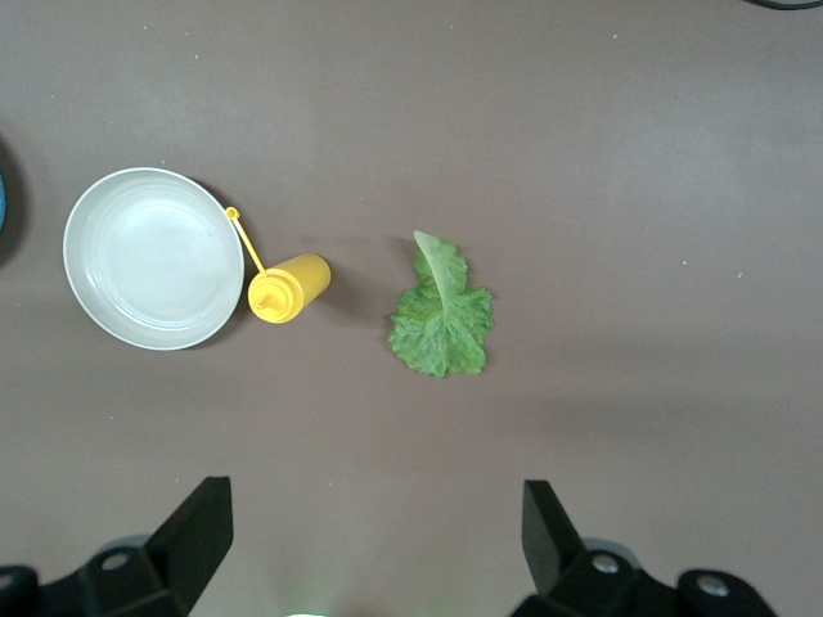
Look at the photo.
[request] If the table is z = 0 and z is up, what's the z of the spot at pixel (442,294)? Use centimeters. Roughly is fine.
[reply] About 3 centimetres
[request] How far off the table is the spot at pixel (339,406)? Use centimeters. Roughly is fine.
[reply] About 0 centimetres
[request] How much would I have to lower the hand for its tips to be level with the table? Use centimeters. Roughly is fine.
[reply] About 40 centimetres
